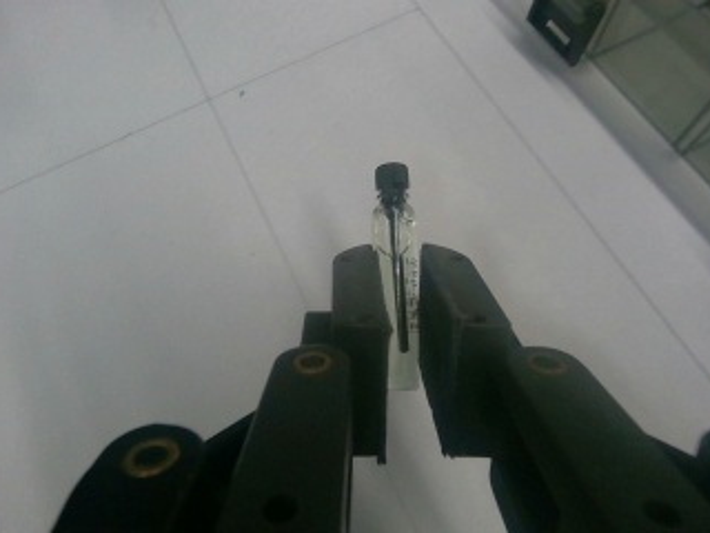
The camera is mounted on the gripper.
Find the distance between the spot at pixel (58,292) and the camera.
16.1 cm from the camera.
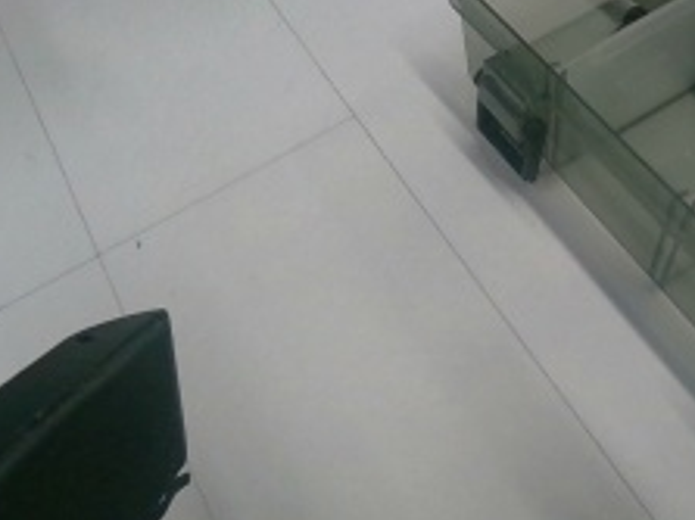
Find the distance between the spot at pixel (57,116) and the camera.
25.7 cm from the camera.
